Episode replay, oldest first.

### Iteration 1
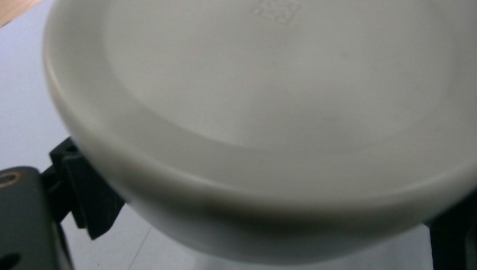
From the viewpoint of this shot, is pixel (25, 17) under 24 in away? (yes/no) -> yes
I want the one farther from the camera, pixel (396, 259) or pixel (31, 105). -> pixel (31, 105)

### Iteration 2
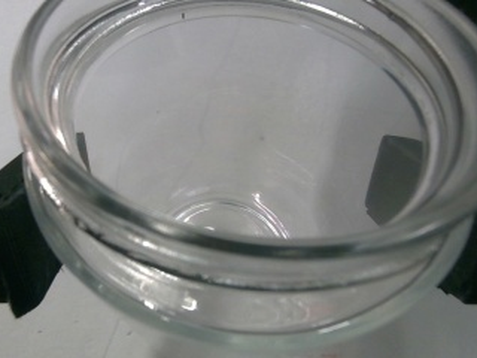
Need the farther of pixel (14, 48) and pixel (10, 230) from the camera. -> pixel (14, 48)
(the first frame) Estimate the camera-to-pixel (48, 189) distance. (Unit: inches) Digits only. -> 2.9
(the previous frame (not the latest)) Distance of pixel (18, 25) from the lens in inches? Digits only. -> 12.1
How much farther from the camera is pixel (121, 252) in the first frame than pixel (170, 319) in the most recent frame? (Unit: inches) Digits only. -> 4.2
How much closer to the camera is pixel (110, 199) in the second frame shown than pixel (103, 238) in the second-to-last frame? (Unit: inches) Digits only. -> 4.4
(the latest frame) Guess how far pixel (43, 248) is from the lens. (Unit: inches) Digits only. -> 2.9
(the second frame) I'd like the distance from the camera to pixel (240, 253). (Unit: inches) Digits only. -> 2.4
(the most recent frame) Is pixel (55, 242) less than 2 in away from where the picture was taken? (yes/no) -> no
